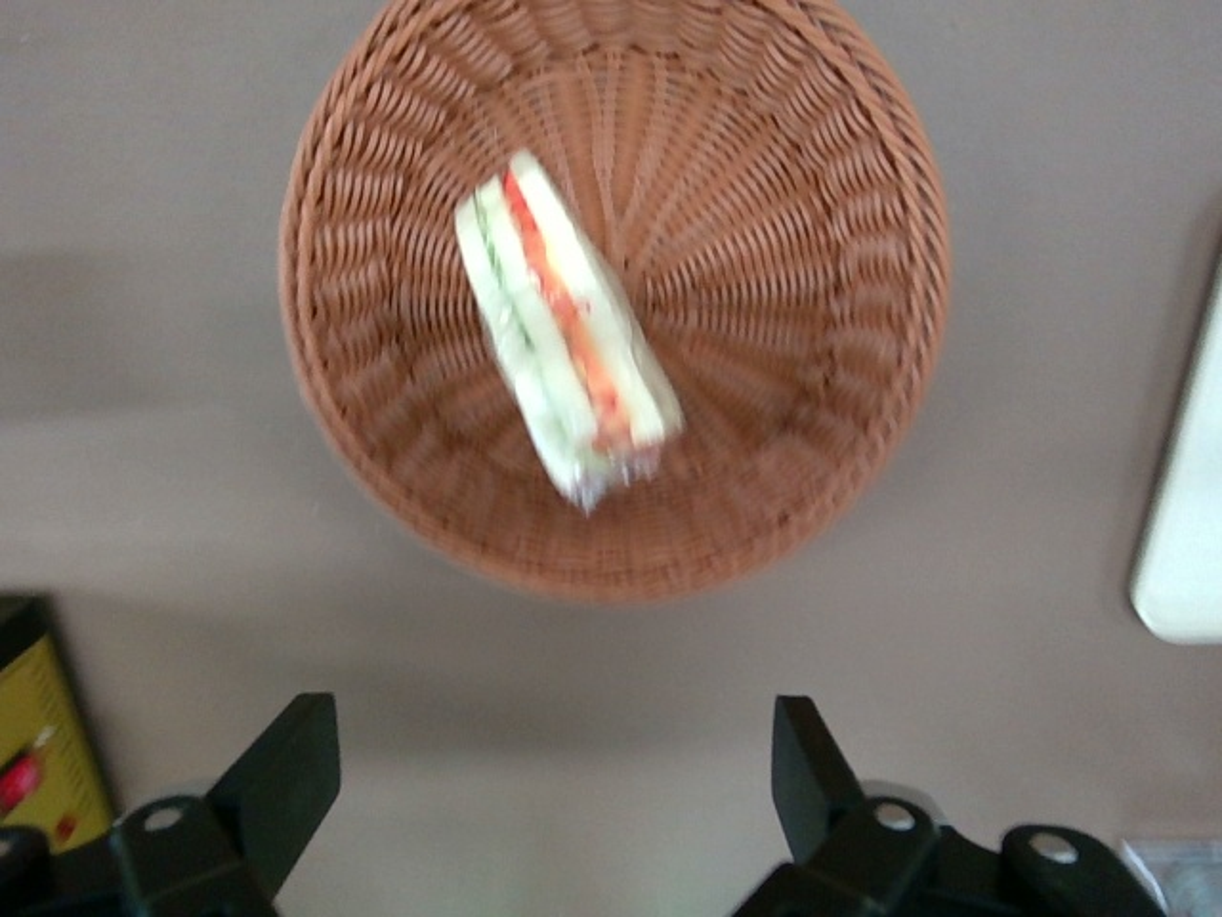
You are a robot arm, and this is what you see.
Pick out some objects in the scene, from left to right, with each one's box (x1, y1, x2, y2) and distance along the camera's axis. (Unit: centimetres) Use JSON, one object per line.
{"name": "yellow black box", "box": [0, 596, 115, 852], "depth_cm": 44.1}
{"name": "brown wicker basket", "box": [281, 0, 949, 602], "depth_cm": 34.9}
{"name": "wrapped sandwich", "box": [456, 151, 682, 512], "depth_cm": 28.1}

